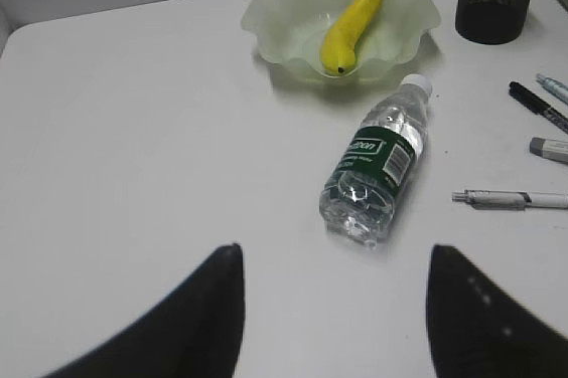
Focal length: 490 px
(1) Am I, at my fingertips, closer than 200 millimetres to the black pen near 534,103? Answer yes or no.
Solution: no
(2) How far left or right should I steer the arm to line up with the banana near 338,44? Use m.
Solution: Something like 0.011 metres right.
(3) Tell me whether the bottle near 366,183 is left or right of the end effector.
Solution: Confirmed: right.
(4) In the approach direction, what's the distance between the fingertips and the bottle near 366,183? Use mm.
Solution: Approximately 242 millimetres.
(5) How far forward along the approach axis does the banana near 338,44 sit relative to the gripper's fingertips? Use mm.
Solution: It's 398 millimetres.
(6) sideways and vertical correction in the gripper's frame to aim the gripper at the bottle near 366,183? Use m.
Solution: To line the gripper up with the bottle near 366,183 in its own frame, it should move 0.029 metres right and 0.086 metres down.
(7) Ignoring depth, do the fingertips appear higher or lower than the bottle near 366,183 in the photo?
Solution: The fingertips are lower in the photo.
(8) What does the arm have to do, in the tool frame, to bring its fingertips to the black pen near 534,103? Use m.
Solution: Shift 0.202 metres right, 0.060 metres down and 0.373 metres forward.
